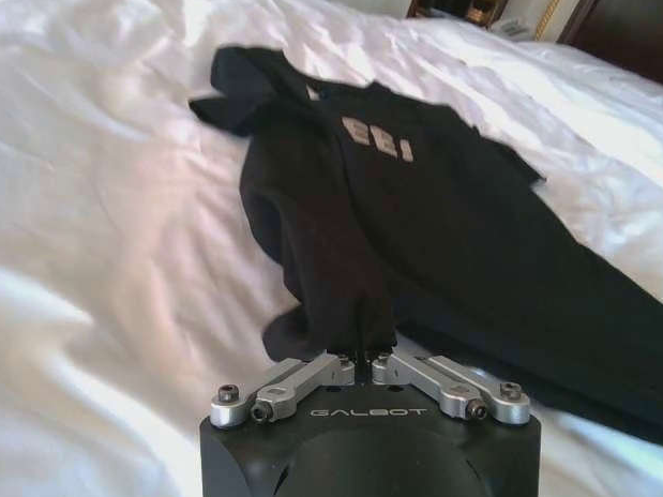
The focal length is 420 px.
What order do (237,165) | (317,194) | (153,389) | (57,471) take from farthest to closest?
(237,165) > (317,194) > (153,389) > (57,471)

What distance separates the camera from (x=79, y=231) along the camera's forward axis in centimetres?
26.6

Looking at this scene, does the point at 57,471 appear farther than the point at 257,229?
No

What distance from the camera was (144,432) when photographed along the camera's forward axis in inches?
7.15

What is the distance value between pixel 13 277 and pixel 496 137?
2.361ft

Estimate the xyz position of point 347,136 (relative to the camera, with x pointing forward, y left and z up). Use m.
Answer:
(0.455, -0.017, 0.120)

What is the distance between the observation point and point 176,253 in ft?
0.938

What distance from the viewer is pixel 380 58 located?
0.875 metres

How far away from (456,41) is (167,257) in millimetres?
1351

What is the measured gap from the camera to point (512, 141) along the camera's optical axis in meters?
0.736

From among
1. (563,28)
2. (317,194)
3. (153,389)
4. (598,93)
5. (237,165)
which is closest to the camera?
(153,389)

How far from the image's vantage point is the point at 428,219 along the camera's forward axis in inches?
15.67

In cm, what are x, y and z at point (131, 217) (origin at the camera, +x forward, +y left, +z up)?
(29.7, 14.1, 2.2)

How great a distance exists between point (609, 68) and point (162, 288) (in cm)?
199.0

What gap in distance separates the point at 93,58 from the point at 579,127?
0.907m

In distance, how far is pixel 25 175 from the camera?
10.88 inches

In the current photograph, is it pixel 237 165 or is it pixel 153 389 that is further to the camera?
pixel 237 165

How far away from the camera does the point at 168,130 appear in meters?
0.403

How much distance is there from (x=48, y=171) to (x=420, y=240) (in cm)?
28.7

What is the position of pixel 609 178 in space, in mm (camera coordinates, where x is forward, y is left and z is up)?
(683, -454, 114)

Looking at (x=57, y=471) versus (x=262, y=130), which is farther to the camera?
(x=262, y=130)

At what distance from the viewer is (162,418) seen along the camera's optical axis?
0.190m

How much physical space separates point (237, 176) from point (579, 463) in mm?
333
